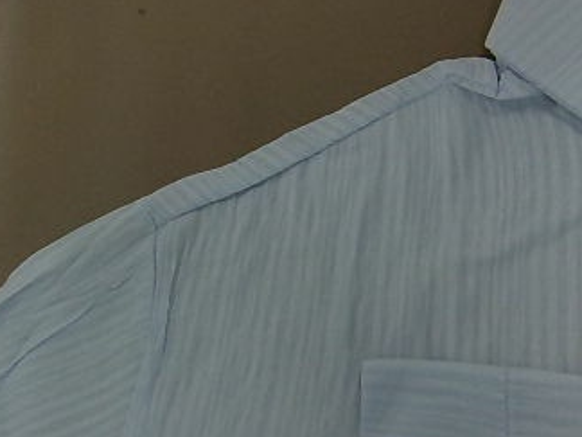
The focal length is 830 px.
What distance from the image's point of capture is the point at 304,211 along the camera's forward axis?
0.342 meters

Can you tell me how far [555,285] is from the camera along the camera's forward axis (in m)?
0.308

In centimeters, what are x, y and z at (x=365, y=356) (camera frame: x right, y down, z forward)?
(2.6, 5.0, 31.5)

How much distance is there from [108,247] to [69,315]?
3.3 cm

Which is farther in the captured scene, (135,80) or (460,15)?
(135,80)

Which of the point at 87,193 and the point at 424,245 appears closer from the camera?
the point at 424,245

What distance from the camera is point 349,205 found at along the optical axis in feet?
1.109

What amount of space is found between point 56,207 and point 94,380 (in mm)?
84

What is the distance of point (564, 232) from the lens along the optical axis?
31.3 centimetres

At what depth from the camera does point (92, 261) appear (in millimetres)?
359

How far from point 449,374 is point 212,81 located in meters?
0.164

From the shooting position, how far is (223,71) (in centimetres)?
37.9

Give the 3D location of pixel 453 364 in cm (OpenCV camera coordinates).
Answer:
(5.6, 5.0, 30.6)

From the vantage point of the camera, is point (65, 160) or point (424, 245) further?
point (65, 160)

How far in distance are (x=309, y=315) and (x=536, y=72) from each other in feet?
0.419

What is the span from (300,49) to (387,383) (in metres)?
0.150

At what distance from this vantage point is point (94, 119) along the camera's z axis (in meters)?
0.389

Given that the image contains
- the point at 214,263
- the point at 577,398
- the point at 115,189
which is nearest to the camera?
the point at 577,398

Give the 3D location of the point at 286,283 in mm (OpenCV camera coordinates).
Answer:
(-2, 25, 333)

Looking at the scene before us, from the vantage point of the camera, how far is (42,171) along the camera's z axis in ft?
1.265

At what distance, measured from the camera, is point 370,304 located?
0.321 meters

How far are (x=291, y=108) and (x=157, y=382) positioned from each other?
128 mm

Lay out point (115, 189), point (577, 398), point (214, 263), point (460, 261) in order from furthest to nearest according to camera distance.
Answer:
point (115, 189)
point (214, 263)
point (460, 261)
point (577, 398)
